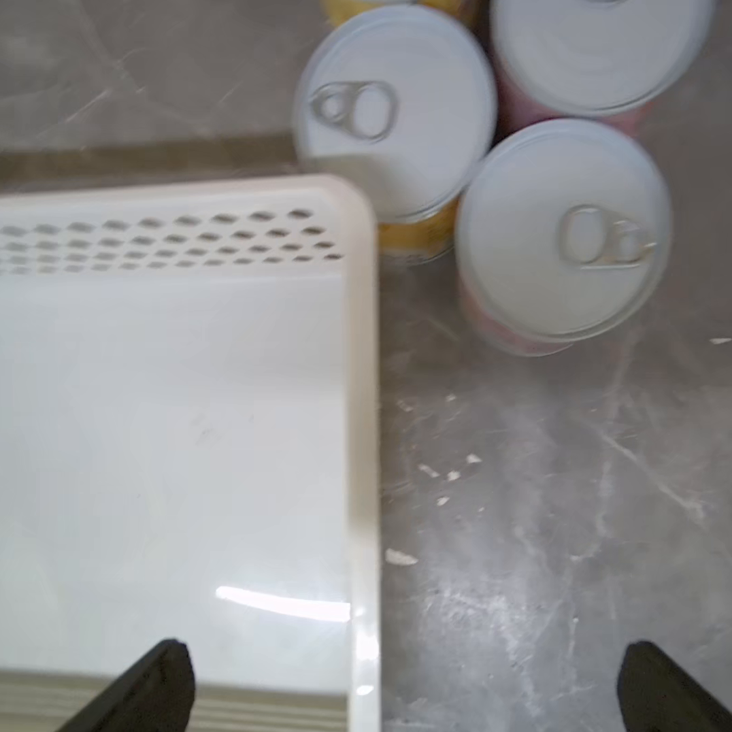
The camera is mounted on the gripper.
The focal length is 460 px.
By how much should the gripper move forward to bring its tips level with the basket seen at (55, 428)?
Estimated 16.1 centimeters.
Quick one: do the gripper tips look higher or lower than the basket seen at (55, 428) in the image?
In the image, the gripper tips appear lower than the basket seen at (55, 428).
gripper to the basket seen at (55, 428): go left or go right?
For the basket seen at (55, 428), it's left.
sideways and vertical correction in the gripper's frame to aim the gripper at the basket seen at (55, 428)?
Move 19.4 centimeters left and 3.9 centimeters down.
